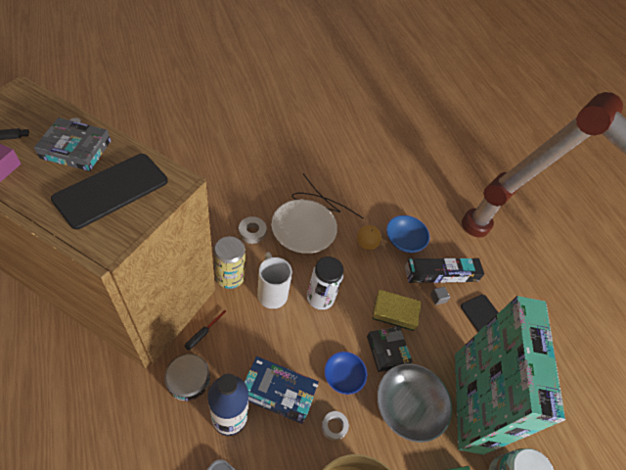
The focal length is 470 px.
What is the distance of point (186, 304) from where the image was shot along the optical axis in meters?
0.940

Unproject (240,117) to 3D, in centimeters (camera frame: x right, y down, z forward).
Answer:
(-21.5, -34.8, 138.2)

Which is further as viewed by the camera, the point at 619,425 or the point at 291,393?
the point at 619,425

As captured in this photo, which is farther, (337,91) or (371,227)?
(337,91)

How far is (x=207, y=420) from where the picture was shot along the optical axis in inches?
35.33

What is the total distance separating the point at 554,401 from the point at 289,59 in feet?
4.215

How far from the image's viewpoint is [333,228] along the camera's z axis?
3.813ft

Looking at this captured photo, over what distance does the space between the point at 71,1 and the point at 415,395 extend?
1.651 m

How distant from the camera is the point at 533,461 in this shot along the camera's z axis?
32.90 inches

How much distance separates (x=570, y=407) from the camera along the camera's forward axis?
3.304 feet

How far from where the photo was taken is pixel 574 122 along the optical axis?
0.911 metres

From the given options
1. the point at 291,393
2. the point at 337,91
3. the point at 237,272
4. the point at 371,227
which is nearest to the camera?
the point at 291,393

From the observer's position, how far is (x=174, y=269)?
812mm

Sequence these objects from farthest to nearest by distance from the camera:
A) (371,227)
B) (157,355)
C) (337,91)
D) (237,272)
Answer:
(337,91), (371,227), (237,272), (157,355)

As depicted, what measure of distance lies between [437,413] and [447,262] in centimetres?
35.5

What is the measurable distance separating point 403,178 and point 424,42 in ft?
2.310

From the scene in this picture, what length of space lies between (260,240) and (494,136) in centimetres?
84.7

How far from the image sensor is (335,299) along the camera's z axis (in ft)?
3.478

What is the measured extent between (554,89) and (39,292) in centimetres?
171.3

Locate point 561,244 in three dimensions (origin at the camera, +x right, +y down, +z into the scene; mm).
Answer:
(673, 25, 1266)

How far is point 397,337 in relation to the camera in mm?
1016

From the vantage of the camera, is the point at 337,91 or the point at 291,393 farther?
the point at 337,91

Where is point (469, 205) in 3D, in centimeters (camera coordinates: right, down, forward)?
(43.4, -8.3, 130.2)
